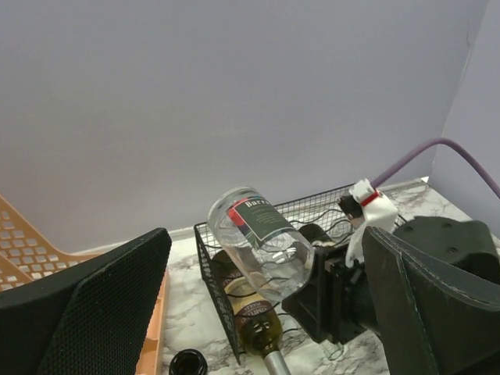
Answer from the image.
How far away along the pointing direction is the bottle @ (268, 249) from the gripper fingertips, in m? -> About 0.131 meters
